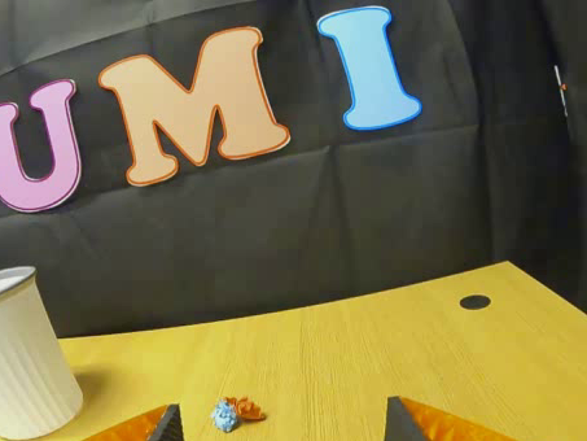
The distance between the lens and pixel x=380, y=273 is 89.6 cm.
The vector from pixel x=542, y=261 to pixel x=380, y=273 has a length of 44.4 cm.
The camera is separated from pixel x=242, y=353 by 71.1 cm.
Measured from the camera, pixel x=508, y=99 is 83.6 cm away.
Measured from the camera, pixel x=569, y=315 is 57.2 cm away.
